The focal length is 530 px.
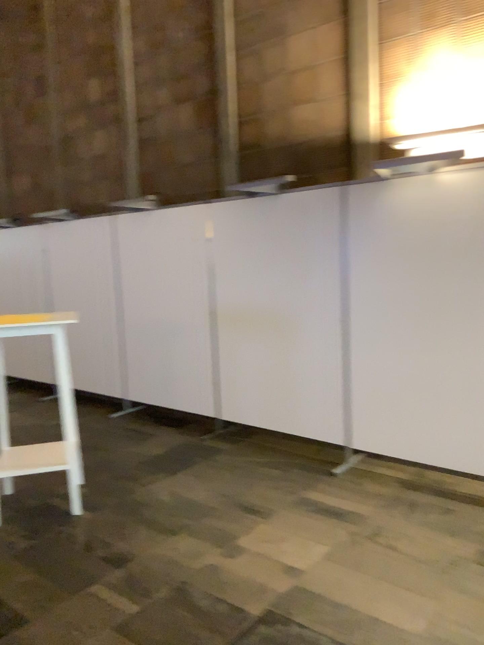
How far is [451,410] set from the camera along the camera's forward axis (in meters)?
3.27

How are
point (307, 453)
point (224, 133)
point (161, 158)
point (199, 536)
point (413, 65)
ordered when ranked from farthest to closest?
1. point (161, 158)
2. point (224, 133)
3. point (307, 453)
4. point (413, 65)
5. point (199, 536)

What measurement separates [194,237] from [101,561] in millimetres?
2632

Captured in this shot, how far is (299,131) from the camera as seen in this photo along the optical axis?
398 centimetres

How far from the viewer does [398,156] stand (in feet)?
11.2

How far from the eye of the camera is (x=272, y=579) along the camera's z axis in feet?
8.11

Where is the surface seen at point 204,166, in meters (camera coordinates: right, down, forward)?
(-0.34, -1.33, 4.62)

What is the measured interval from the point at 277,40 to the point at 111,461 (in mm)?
3379

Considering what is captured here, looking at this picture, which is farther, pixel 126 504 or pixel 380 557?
pixel 126 504

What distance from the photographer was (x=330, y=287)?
12.2 feet

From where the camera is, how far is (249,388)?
4.29m

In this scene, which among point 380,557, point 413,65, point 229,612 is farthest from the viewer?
point 413,65

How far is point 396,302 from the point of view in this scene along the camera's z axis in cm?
341

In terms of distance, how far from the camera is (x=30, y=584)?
250cm

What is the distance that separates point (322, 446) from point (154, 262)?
85.0 inches

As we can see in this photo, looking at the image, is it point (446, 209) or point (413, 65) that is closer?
point (446, 209)

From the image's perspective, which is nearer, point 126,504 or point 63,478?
point 126,504

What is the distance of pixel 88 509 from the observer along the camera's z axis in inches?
127

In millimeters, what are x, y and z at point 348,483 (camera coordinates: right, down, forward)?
(679, 1058, 3463)

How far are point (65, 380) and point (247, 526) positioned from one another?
134 centimetres

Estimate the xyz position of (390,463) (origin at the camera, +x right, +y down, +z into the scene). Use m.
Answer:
(1.03, 1.00, 3.74)

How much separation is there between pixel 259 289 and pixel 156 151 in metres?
1.84

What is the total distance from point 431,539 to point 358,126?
104 inches
